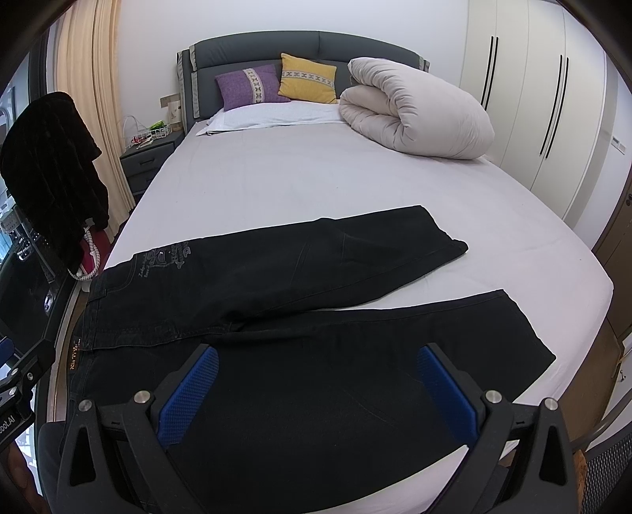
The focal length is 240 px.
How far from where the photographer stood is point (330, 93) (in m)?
1.26

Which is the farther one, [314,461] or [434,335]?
[434,335]

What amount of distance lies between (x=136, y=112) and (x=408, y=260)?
2.01 meters

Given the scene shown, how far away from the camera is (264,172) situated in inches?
27.74

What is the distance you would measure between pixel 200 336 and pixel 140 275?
0.641 feet

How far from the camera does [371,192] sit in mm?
630

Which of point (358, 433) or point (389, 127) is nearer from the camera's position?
point (358, 433)

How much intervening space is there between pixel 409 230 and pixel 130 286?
54.6 centimetres

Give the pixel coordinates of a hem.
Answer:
(450, 245)

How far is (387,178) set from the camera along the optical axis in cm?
69.6

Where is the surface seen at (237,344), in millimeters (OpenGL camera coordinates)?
(-100, -89, -289)

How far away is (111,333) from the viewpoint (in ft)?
0.93

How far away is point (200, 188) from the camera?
25.53 inches

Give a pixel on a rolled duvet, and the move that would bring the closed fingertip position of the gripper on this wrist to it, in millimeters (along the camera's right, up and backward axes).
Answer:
(415, 119), offset (361, 607, -591)

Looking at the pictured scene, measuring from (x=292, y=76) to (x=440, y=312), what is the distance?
155.7cm

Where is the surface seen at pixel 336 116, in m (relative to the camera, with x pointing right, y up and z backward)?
(0.110, 0.900, -1.188)

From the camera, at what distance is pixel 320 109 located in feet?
3.90

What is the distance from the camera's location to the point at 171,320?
30.6cm

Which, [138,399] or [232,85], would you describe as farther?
[232,85]
